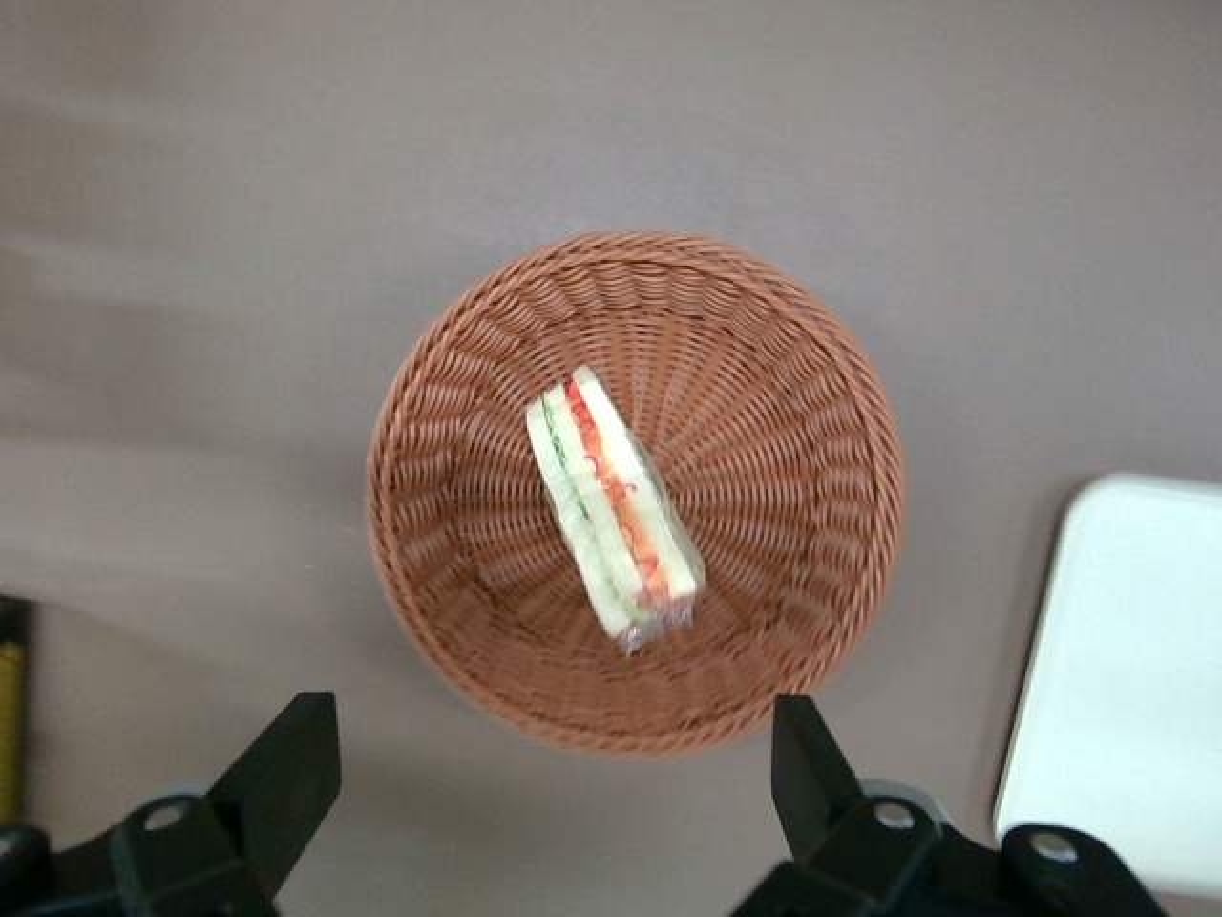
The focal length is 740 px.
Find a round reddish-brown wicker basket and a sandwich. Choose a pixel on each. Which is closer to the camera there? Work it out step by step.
Round reddish-brown wicker basket: pixel (440, 516), depth ≈ 44.1 cm
Sandwich: pixel (611, 509), depth ≈ 35.9 cm
Comparison: 35.9 < 44.1
Closer: sandwich
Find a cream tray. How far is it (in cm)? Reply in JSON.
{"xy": [1129, 688], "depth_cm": 47.7}
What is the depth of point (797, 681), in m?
0.417
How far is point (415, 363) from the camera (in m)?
0.393
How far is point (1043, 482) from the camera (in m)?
0.459
